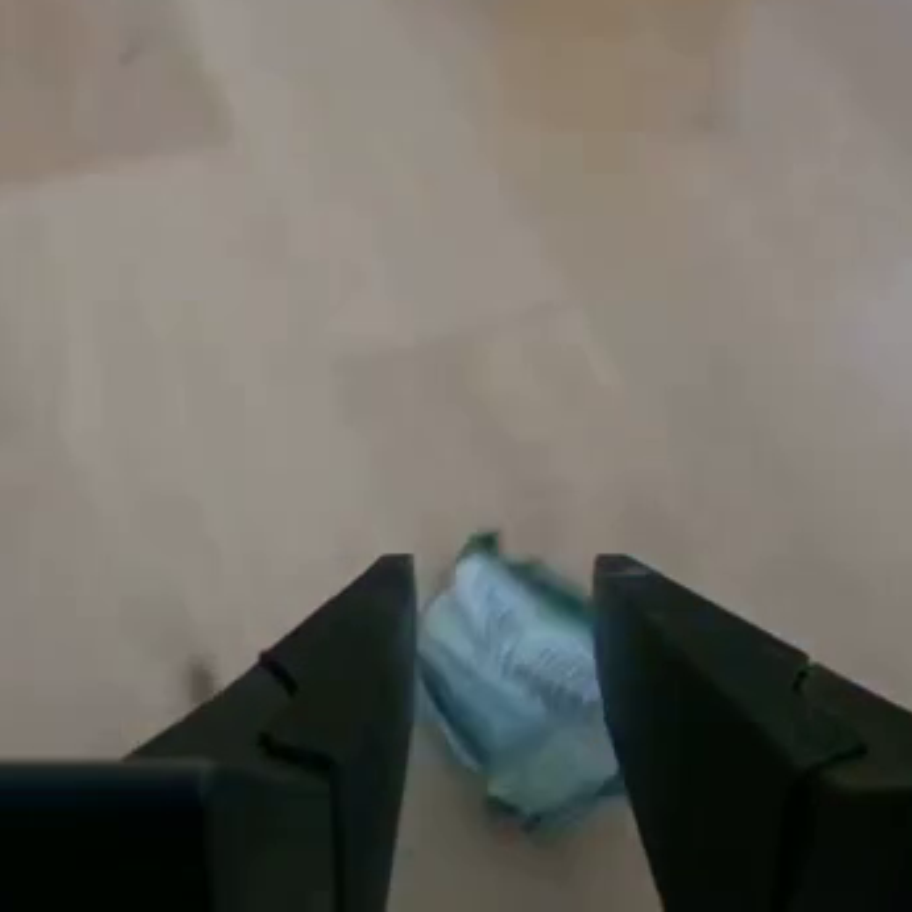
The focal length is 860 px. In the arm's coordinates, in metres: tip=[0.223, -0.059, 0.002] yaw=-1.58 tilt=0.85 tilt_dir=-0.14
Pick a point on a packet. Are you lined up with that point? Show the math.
Packet: at (510, 676)
Spot straight below the gripper: (481, 612)
Offset right in the picture ≈ 0.003 m
Offset up in the picture ≈ -0.008 m
Picture right, in the arm's axes = (cos(yaw), sin(yaw)) = (cos(-1.58), sin(-1.58)) = (-0.009, -1.000)
Picture up, in the arm's axes = (-sin(yaw), cos(yaw)) = (1.000, -0.009)
Move = offset right × picture right + offset up × picture up = 0.003 × (-0.009, -1.000) + (-0.008) × (1.000, -0.009) = (-0.008, -0.003) m
Goal = tip + move = (0.223, -0.059) + (-0.008, -0.003) = (0.215, -0.062) m
Distance to move = √((-0.008)² + (-0.003)²) = 0.009 m
Lined up (within 0.02 m)? 0.009 < 0.02, so yes
